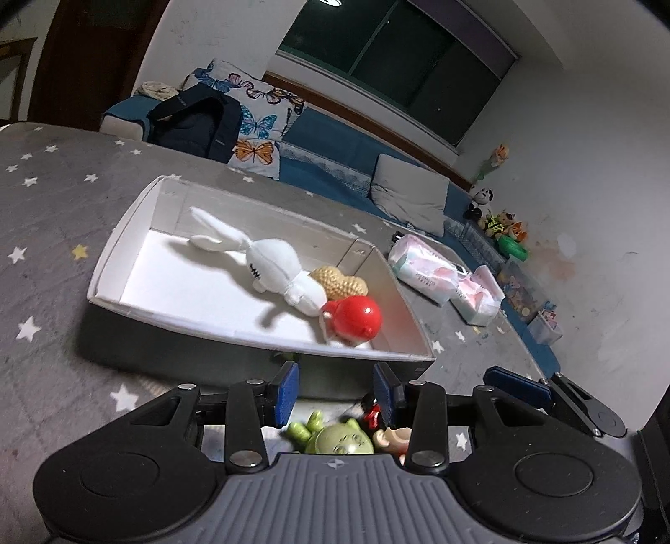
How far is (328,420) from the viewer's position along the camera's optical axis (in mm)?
251

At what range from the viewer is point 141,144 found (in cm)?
43.5

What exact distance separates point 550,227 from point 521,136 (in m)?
0.92

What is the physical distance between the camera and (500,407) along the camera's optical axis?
0.260 feet

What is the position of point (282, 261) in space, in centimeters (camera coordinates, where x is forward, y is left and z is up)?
(29.8, 5.3, 3.1)

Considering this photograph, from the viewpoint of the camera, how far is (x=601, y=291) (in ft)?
4.85

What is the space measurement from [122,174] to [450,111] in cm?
304.9

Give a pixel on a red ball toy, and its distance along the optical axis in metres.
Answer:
(356, 320), 0.286 metres

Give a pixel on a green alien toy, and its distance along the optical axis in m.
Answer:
[339, 440], 0.193 m

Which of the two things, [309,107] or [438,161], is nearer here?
[309,107]

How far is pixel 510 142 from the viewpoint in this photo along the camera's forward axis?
7.270ft

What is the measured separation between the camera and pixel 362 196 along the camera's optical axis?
1.85 metres

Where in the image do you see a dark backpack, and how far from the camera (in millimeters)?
[197, 121], 1012 millimeters

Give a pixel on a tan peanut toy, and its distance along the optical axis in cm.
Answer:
[344, 283], 34.9 cm

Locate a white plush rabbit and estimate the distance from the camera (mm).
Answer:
[272,268], 293 mm

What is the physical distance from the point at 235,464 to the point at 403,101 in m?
3.00

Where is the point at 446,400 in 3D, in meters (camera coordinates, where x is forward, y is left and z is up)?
(0.088, -0.033, -0.033)

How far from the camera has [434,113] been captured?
2515 millimetres

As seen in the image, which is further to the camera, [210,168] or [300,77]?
[300,77]

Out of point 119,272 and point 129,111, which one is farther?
point 129,111

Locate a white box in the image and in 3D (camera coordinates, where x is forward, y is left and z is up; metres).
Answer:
[126, 234], at (0.198, 0.164, 0.045)

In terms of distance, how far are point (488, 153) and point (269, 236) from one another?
2.84m

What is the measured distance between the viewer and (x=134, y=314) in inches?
5.88
